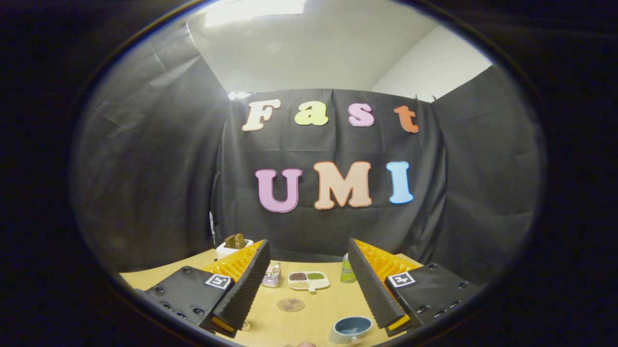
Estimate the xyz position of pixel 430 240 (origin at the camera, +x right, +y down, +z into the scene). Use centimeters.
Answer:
(77.2, 46.0, 75.0)

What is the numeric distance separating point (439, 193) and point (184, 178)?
1538 mm

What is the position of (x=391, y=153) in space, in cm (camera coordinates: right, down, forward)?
(51.7, -19.9, 93.6)

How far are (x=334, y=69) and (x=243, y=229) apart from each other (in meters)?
2.497

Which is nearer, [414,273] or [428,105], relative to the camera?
[414,273]

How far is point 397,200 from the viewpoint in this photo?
85.7cm

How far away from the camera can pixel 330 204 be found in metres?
0.882

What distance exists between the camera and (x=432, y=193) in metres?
0.830

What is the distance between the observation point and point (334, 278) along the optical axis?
538mm

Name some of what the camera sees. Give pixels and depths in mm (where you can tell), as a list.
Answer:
- round brown coaster (290, 304)
- white divided dish (309, 280): 512 mm
- small green bottle (346, 270): 483 mm
- clear ribbed glass cup (272, 274)
- wooden table (318, 303)
- blue-lined bowl (352, 329)

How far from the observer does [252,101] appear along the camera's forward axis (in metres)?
1.102

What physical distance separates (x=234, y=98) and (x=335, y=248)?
1534mm

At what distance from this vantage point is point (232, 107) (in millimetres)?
1047

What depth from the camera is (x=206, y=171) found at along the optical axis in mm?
832

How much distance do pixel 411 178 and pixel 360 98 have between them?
0.797 meters

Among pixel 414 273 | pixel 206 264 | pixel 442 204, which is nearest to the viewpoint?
pixel 414 273

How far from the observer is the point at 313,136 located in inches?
38.95

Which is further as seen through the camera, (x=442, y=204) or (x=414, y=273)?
(x=442, y=204)
